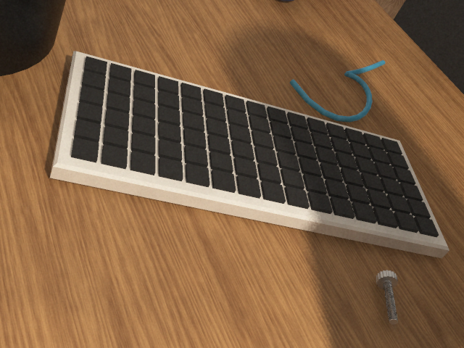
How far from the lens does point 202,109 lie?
1.512ft

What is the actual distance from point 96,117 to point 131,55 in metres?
0.120

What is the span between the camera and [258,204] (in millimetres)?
411

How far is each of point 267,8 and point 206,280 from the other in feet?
1.356

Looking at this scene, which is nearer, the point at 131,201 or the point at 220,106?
the point at 131,201

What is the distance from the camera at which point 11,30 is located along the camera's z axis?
1.314 ft

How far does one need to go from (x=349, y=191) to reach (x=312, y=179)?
0.107 ft

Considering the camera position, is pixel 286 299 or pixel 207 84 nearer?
pixel 286 299

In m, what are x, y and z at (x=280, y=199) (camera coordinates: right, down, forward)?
(0.034, 0.018, 0.419)

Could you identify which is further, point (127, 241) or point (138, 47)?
point (138, 47)

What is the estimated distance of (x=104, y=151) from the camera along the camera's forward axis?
1.262 feet

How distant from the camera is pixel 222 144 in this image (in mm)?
439

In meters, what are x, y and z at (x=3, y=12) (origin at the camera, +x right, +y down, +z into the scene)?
(-0.147, -0.104, 0.385)

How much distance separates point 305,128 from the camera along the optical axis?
0.501 meters

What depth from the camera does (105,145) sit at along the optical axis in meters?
0.389

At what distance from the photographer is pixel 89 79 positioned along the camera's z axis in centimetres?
43.3

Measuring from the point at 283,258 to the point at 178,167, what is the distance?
3.67 inches
